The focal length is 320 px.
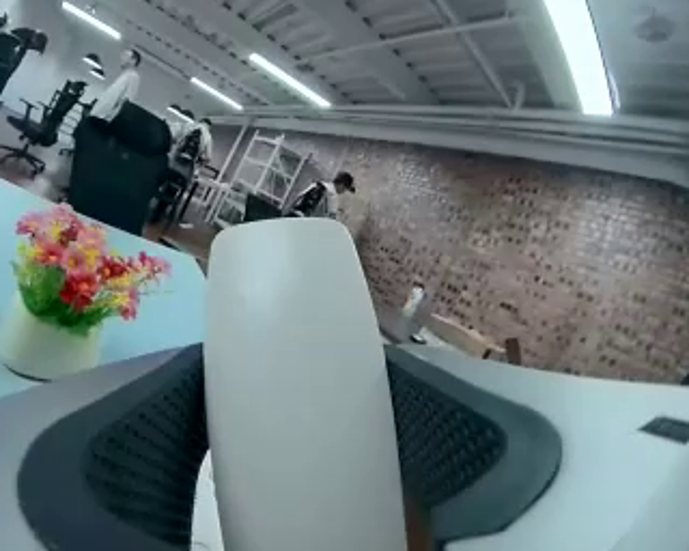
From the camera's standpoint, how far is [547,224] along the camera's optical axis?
278.7 centimetres

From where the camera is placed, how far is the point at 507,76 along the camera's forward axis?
2.486 metres

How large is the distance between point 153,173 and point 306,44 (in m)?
3.374

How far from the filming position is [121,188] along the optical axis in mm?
1195

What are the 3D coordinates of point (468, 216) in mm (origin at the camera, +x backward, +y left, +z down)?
(-3302, -1298, -573)

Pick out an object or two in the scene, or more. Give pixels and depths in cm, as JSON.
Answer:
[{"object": "handset", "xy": [302, 455], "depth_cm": 8.9}]

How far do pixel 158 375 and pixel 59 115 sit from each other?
4586 mm

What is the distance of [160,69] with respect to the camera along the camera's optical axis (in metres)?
4.085

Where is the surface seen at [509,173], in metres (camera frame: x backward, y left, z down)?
(-3.086, -1.714, -0.966)

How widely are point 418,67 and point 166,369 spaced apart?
3941 mm

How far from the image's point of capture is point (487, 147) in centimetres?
303.5

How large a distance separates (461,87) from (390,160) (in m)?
1.316

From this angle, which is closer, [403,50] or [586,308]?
[586,308]

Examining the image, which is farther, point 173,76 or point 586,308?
point 173,76

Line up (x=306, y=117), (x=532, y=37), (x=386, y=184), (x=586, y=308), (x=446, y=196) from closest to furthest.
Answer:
(x=532, y=37) < (x=586, y=308) < (x=446, y=196) < (x=386, y=184) < (x=306, y=117)

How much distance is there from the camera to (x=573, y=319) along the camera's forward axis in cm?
252.7

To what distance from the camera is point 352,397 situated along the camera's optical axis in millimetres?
97

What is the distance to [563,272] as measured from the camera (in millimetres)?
2646
